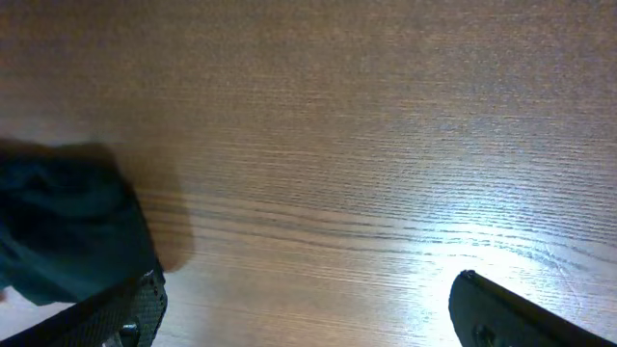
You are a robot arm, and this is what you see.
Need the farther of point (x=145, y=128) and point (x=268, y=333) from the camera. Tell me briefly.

I think point (x=268, y=333).

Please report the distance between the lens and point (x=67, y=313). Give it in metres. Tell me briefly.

Approximately 0.064 m.

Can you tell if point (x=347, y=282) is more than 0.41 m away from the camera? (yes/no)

No.

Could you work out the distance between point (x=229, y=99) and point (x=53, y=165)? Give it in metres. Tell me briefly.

The distance is about 0.152 m.

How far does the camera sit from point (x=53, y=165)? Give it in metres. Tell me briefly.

I'd estimate 0.233 m.

